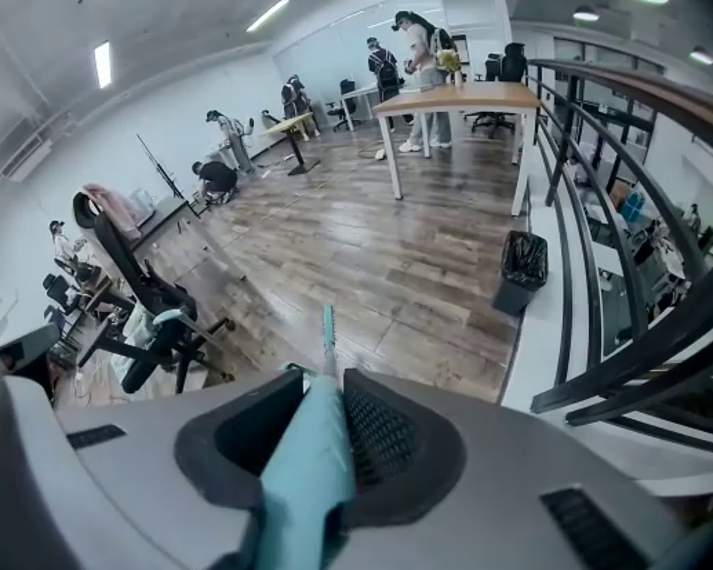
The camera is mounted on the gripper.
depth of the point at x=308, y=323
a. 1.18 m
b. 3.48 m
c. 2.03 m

a

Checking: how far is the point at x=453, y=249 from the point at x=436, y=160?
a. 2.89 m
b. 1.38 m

b

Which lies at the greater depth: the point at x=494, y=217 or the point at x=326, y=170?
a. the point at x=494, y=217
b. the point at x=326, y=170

b

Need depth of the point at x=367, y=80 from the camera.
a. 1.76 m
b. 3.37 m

b

